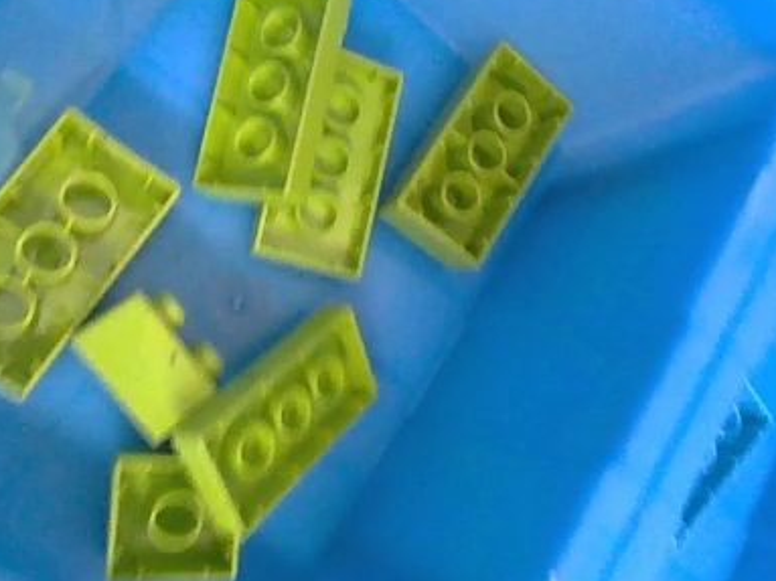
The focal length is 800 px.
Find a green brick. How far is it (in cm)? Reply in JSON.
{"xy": [460, 195], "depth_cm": 24.1}
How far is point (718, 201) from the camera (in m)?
0.18
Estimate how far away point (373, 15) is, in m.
0.24
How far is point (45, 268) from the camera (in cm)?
19.0
